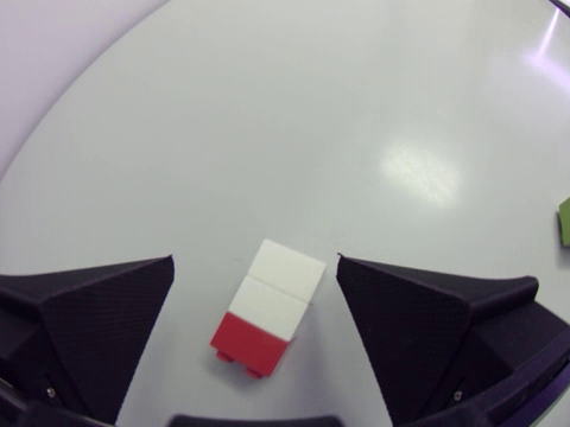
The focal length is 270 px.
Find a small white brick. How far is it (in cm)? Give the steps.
Pixel: (285, 268)
Opposite edges: (255, 255), (317, 284)
Span in the image = sqrt((317 - 255)^2 + (284 - 255)^2) = 68 px
Actual span ≈ 3.1 cm
Distance from the camera = focal length * actual span / span in the image = 270 * 3.1 / 68 = 12.3 cm
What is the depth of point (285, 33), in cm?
23.6
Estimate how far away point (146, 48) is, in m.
0.30
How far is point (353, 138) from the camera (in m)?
0.17
